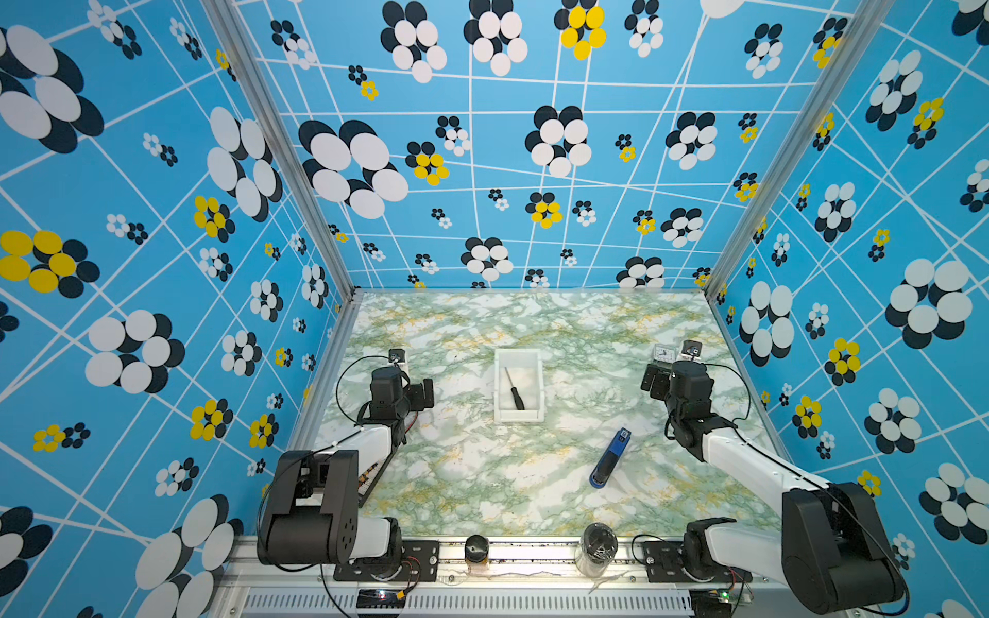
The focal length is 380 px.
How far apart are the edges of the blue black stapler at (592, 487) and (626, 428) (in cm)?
15.4
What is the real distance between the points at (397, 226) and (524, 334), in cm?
48.1
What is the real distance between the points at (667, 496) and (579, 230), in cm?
71.7
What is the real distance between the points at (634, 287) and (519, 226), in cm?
45.0
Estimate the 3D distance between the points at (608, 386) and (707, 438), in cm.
39.9
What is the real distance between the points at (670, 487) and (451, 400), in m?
0.552
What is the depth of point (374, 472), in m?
0.851
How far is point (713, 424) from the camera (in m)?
0.642
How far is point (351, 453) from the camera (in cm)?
48.2
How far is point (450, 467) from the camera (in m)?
0.875
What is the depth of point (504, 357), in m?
0.987
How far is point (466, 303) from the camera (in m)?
1.198
